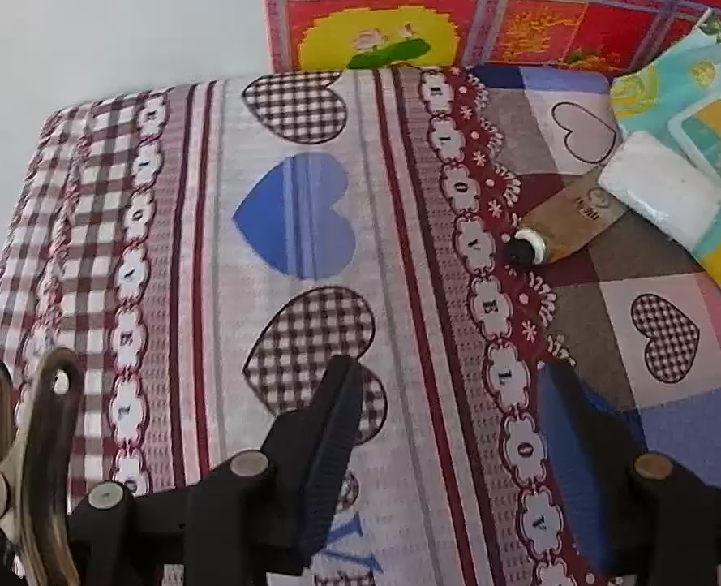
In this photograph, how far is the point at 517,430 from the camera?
0.237 meters

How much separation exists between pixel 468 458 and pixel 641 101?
10.63 inches

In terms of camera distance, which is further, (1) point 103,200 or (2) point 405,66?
(2) point 405,66

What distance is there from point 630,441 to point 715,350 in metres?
0.236

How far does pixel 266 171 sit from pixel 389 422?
0.548ft

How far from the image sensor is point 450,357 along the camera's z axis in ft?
0.829

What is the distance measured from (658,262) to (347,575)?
0.257 m

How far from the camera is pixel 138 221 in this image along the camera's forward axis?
28.3cm

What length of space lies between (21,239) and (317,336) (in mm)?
218

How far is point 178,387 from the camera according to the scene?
246 mm

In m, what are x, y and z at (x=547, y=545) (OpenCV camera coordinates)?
(0.086, 0.128, 0.211)

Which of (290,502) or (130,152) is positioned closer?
(290,502)

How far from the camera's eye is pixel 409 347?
255 millimetres

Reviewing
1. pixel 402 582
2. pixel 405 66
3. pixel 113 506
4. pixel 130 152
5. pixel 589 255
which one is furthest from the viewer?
pixel 405 66

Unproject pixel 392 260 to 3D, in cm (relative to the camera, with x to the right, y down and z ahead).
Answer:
(1.7, -1.8, 27.5)

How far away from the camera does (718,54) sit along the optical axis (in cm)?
25.2

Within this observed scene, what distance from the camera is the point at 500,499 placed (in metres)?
0.222

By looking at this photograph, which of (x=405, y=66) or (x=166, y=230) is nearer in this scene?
(x=166, y=230)

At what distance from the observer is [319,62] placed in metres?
0.328

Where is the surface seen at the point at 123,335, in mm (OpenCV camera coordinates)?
(-133, 26, 255)

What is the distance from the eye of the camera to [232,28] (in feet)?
0.962

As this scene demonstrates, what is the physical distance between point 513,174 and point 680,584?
282 mm

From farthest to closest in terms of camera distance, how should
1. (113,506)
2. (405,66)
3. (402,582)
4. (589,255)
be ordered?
(405,66) → (589,255) → (402,582) → (113,506)
